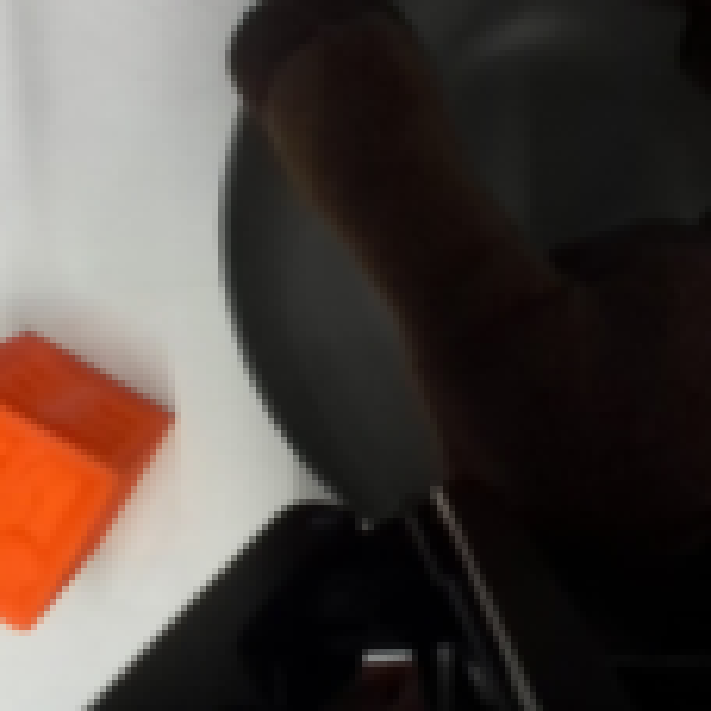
camera range to the spot at [495, 333]: 112 millimeters
direct distance the spot at [221, 396]–the spot at [40, 15]: 125 millimeters
line length the spot at [215, 96] to the spot at [165, 589]: 163 millimeters
